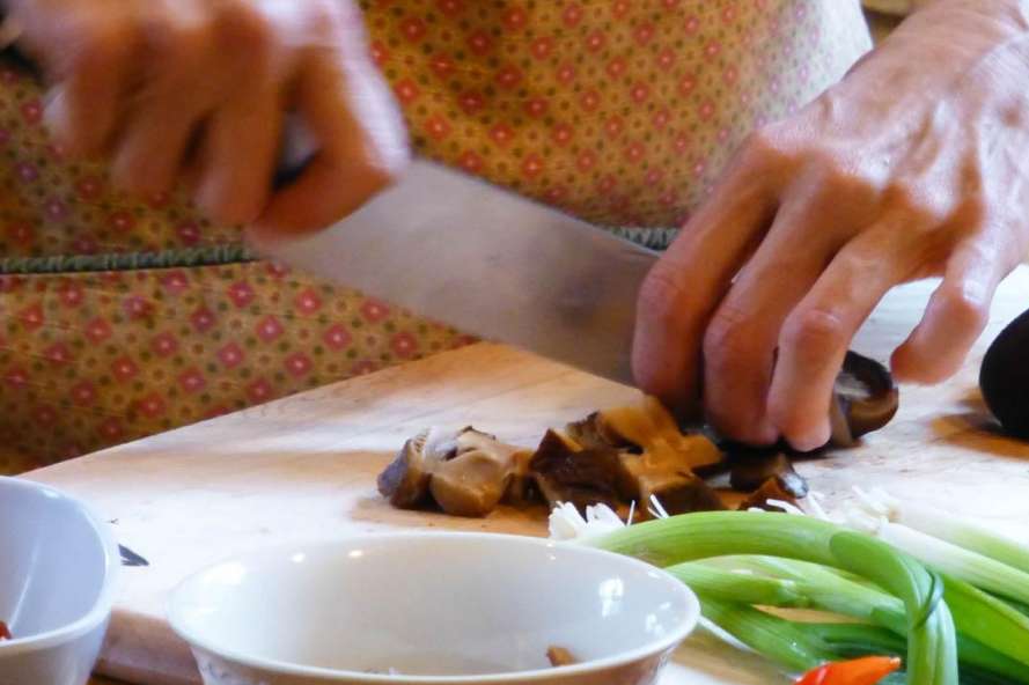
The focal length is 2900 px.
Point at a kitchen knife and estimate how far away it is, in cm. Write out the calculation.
Pixel: (484, 266)
Edges: (254, 242), (632, 307)
Size in the image = √((632 - 254)² + (307 - 242)²) = 384 px
True size ≈ 13.0 cm
Distance from the camera = focal length · true size / size in the image = 2900 · 13.0 / 384 = 98.2 cm
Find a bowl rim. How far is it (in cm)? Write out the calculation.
Pixel: (427, 680)
Edges: (168, 610), (698, 614)
Size in the image = √((698 - 168)² + (614 - 610)²) = 530 px
True size ≈ 12.7 cm
Distance from the camera = focal length · true size / size in the image = 2900 · 12.7 / 530 = 69.5 cm
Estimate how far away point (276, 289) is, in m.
1.101
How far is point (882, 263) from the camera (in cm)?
100.7
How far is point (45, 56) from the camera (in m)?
0.836
